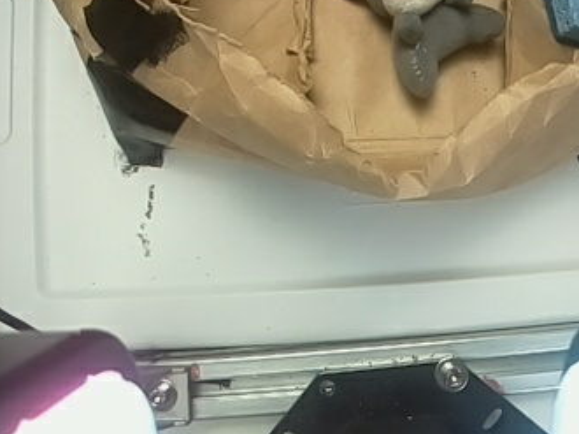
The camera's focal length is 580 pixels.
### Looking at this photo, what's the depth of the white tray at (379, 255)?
11in.

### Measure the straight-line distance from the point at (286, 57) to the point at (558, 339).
7in.

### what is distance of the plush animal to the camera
10in.

